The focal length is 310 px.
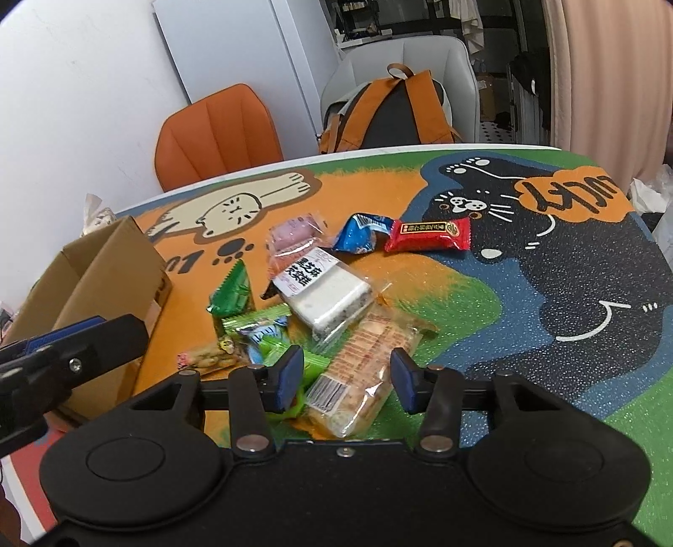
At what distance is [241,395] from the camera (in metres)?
0.077

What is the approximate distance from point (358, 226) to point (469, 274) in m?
0.101

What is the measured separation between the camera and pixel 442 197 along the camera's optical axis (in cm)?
31.7

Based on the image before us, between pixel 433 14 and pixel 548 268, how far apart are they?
3135 millimetres

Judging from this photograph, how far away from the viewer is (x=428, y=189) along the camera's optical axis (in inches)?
13.13

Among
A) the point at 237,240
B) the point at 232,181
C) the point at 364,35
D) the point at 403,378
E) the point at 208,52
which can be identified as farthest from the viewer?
the point at 364,35

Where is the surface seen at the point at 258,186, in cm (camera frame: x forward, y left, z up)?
(46.7, 13.4, 14.3)

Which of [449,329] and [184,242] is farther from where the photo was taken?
[184,242]

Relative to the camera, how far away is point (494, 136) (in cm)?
207.9

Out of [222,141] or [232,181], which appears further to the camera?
[222,141]

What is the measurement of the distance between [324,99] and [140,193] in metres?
0.705

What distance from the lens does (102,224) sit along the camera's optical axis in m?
0.500

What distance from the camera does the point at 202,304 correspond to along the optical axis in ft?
0.948

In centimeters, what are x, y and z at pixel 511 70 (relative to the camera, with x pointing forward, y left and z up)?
(121.4, -87.8, 108.8)

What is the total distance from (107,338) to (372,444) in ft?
0.347

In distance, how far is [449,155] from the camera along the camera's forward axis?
38.8cm

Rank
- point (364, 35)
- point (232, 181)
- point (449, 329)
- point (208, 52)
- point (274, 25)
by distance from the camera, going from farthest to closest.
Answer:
point (364, 35) > point (208, 52) > point (274, 25) > point (232, 181) > point (449, 329)

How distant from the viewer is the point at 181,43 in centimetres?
83.8

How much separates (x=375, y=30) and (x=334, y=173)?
2.733 m

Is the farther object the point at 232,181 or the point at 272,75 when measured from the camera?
the point at 272,75

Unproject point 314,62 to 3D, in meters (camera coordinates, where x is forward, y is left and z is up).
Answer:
(0.931, 0.108, 0.765)

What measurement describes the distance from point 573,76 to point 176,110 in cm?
171.2

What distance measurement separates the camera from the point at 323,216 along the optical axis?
347 millimetres
